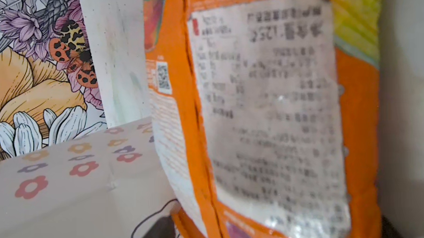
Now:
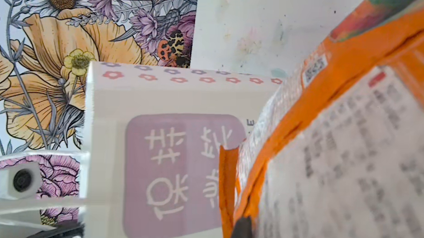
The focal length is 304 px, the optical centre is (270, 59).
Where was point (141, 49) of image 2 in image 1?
[27, 59]
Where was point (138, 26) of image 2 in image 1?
[11, 32]
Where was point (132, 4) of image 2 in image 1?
out of view
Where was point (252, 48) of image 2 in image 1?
[113, 41]
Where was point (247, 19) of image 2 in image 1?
[102, 2]
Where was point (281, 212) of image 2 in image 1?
moved
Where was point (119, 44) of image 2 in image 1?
out of view
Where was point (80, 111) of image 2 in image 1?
out of view
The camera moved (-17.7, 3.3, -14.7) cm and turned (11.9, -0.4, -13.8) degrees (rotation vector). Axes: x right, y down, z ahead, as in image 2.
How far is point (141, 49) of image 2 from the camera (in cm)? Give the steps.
Match in image 1: (27, 59)
Lens distortion: small
Corrected for the turn = (27, 59) rotated by (-11.9, 0.4, 13.8) degrees = (29, 64)
Parallax in x = 29 - 141 = -112 px
Pixels from centre = 29 - 270 = -241 px
Depth = (focal length * move right - pixels from centre * move ahead) / parallax = (304 * (-17.7) - (-241) * (-14.7)) / (-112) = (-5380.8 - 3542.7) / (-112) = -8923.5 / (-112) = 79.7 cm
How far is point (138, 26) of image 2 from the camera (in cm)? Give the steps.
Match in image 1: (11, 32)
Lens distortion: small
Corrected for the turn = (11, 32) rotated by (-11.9, 0.4, 13.8) degrees = (25, 35)
Parallax in x = 25 - 138 = -113 px
Pixels from centre = 25 - 270 = -245 px
Depth = (focal length * move right - pixels from centre * move ahead) / parallax = (304 * (-17.7) - (-245) * (-14.7)) / (-113) = (-5380.8 - 3601.5) / (-113) = -8982.3 / (-113) = 79.5 cm
